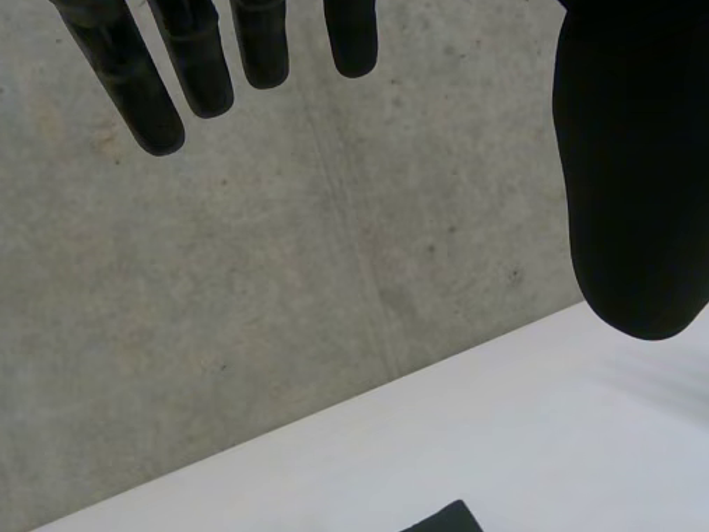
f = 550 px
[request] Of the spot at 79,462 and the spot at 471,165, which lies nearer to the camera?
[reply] The spot at 79,462
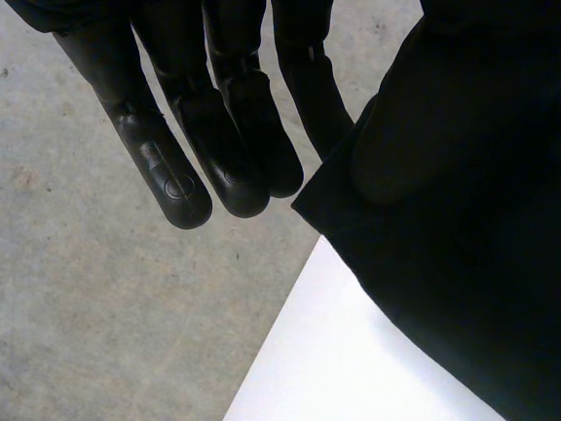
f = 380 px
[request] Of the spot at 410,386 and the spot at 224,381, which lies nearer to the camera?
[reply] The spot at 410,386
